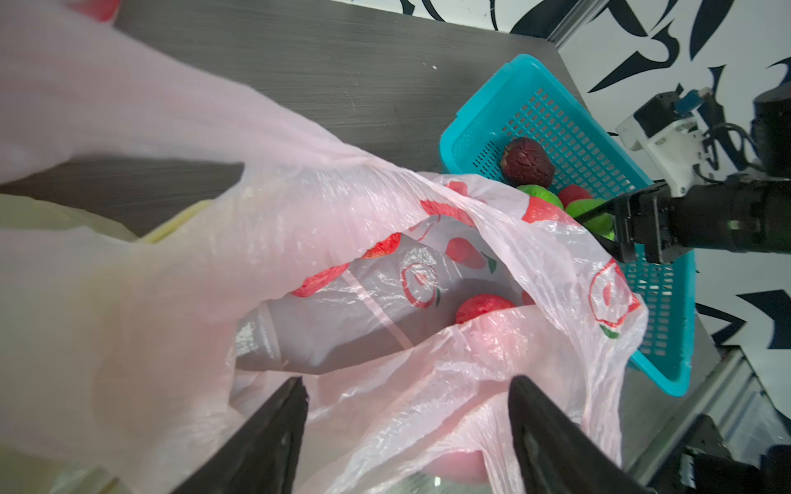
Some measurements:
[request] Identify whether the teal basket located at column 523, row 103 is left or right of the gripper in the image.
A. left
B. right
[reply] B
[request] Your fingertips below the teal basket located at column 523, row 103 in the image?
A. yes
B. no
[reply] A
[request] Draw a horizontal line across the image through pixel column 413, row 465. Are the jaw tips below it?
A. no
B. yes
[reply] A
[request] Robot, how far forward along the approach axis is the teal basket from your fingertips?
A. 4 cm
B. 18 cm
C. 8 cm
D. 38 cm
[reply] D
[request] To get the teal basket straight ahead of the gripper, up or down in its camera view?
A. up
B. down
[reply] A
